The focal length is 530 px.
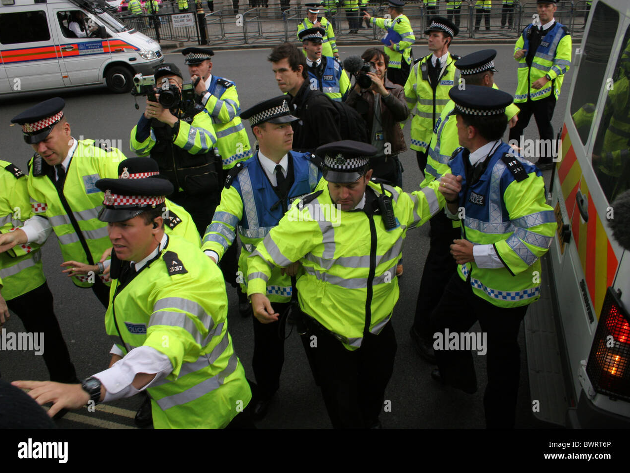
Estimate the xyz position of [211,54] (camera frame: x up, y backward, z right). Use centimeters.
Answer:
(202, -586, -115)

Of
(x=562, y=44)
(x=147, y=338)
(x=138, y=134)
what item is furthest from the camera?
(x=562, y=44)

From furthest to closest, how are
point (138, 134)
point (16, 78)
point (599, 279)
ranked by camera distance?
point (16, 78) → point (138, 134) → point (599, 279)

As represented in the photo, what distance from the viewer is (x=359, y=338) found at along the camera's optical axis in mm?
2782

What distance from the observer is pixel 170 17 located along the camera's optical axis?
19.3 metres

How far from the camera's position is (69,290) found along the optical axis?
541 cm

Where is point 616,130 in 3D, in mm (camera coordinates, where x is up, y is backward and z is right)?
(521, -2604, 1487)

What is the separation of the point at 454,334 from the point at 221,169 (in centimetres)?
261

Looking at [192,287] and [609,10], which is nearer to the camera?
[192,287]

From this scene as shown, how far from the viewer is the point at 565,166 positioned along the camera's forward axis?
3673 mm

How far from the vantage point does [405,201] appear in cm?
288

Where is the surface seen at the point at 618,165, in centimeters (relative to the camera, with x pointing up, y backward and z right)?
(33, -245, 141)

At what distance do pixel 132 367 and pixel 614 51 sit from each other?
2.88m

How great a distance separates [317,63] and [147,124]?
112 inches

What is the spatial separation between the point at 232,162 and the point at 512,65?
9.72m

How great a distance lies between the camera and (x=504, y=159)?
2810 millimetres

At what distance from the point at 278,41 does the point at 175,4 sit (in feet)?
21.1

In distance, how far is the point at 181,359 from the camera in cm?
201

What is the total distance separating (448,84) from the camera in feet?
18.6

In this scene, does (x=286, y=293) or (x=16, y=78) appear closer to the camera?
(x=286, y=293)

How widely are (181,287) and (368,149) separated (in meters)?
1.14

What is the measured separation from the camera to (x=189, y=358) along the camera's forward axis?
2.24 m

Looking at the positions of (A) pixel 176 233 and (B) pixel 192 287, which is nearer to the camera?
(B) pixel 192 287
